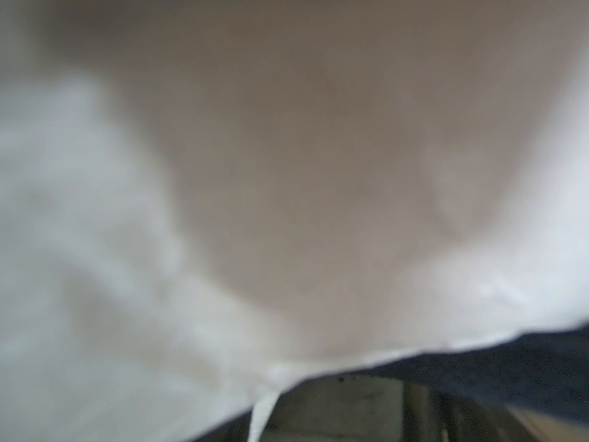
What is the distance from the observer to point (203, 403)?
70 mm

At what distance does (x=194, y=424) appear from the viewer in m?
0.067

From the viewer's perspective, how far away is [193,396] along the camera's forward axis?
7.4cm

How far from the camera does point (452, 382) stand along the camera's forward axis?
2.07 inches

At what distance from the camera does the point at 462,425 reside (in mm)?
67

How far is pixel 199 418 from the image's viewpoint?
7.3 centimetres

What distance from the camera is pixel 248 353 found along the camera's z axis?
56 mm

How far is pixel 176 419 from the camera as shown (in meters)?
0.066
